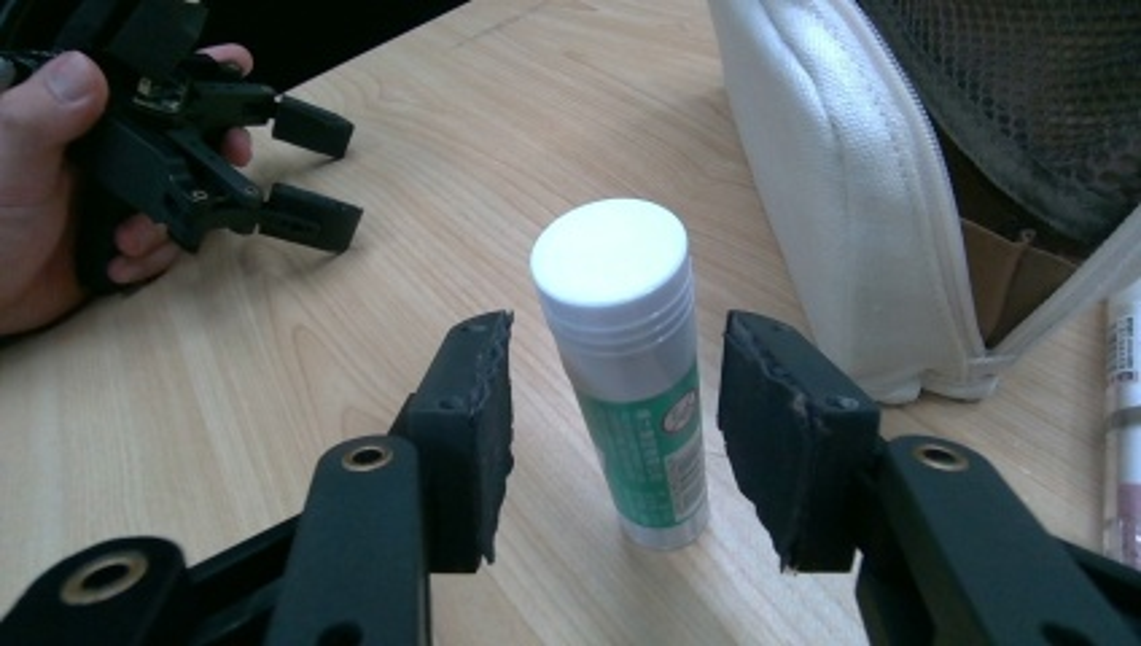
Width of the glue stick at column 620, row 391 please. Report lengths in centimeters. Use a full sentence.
The span of the glue stick at column 620, row 391 from edge to edge is 2.3 centimeters.
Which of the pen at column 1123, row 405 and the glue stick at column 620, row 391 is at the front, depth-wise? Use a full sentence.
In the depth comparison of the pen at column 1123, row 405 and the glue stick at column 620, row 391, the closer one is the glue stick.
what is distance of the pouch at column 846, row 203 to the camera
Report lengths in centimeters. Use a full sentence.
From where the picture was taken, the pouch at column 846, row 203 is about 11.8 centimeters away.
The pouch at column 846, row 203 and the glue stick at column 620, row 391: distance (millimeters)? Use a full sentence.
Measured point to point, the pouch at column 846, row 203 and the glue stick at column 620, row 391 are 62 millimeters apart.
